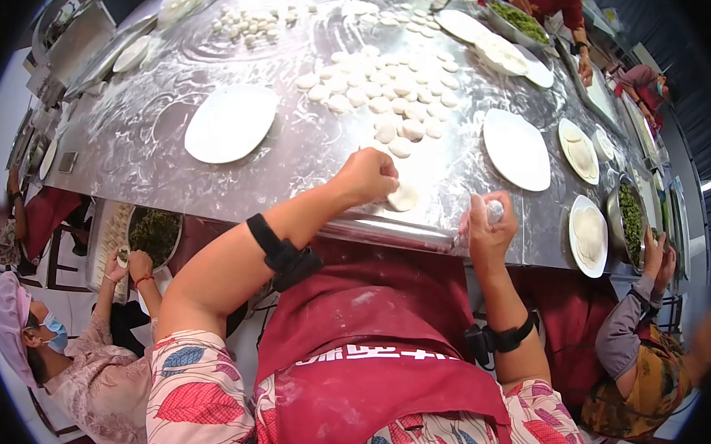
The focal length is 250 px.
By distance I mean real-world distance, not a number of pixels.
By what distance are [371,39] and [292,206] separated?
491 mm

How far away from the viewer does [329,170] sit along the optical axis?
398 millimetres

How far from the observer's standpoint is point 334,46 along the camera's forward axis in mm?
470

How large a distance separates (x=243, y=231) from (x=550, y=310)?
727mm

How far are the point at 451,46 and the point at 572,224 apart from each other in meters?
0.526

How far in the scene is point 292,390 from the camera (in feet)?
0.656

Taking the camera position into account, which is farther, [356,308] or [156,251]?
[156,251]

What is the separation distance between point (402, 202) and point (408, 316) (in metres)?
0.173

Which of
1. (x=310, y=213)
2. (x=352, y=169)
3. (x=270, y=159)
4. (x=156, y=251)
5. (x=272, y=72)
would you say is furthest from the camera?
(x=156, y=251)

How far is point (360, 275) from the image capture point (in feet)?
1.361

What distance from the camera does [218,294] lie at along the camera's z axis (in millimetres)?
221

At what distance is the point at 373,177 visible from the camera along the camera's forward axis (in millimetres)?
314

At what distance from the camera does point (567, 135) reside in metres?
0.452

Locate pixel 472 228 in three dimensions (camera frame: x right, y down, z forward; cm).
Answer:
(14.9, 0.7, 29.4)

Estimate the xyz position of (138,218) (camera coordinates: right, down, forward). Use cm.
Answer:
(-72.5, -1.8, 59.8)

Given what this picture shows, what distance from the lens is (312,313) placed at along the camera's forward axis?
0.364 m

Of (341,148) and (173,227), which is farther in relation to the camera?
(173,227)

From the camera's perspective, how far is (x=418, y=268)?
0.417 m

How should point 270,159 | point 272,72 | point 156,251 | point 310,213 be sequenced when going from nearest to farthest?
1. point 310,213
2. point 270,159
3. point 272,72
4. point 156,251

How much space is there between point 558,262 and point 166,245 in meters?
1.028

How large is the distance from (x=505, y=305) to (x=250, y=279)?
32.9 cm

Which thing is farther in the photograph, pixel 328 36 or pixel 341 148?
pixel 328 36

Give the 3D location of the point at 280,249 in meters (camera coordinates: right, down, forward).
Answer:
(-0.080, 0.029, 0.257)
